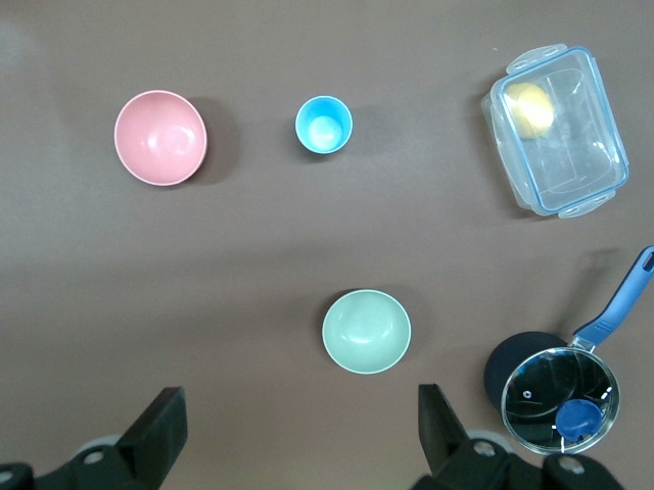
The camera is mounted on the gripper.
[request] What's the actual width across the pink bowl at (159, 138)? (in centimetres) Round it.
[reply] Just about 13 cm.
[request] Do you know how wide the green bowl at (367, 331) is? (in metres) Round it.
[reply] Approximately 0.14 m.
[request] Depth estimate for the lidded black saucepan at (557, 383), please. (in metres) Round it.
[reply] About 0.61 m from the camera.
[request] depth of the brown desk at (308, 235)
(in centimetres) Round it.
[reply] 64 cm, roughly.
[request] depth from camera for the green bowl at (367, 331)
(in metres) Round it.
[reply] Close to 0.66 m.
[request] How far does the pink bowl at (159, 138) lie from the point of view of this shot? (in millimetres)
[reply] Maybe 604 mm.
